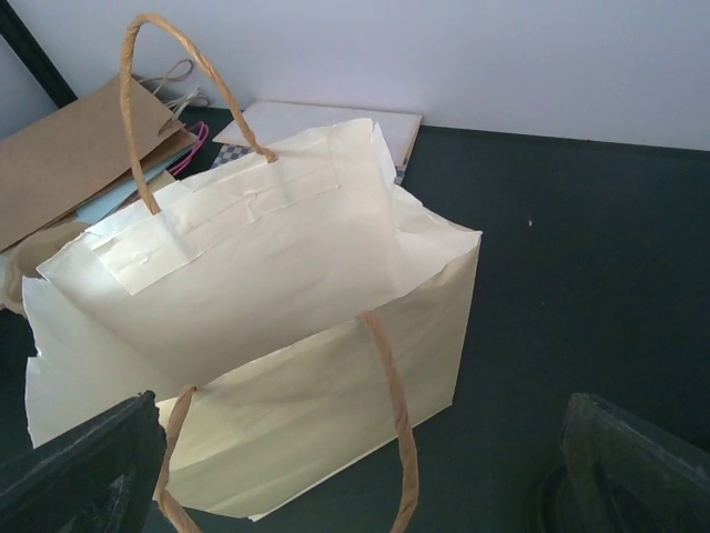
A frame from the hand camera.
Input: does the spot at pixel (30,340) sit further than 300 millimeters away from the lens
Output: yes
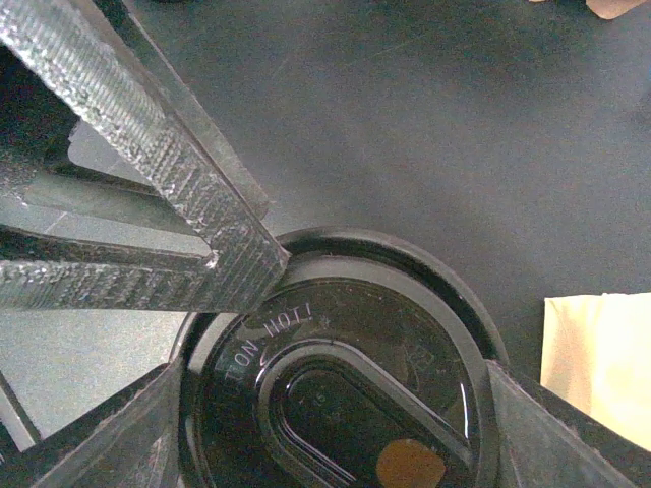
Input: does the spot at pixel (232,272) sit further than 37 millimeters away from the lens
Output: yes
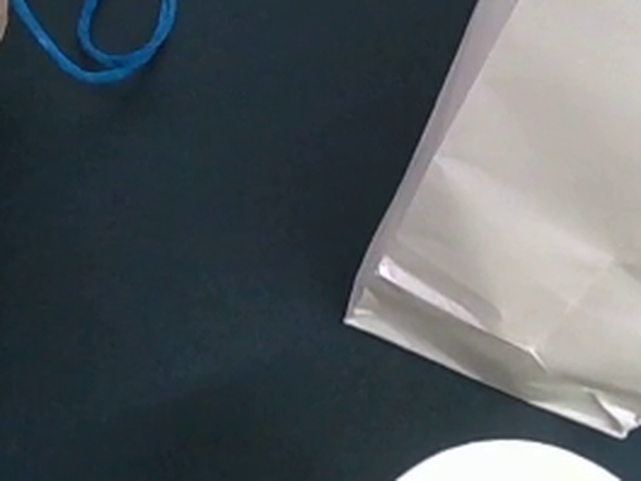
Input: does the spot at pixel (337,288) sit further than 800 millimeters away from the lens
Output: no
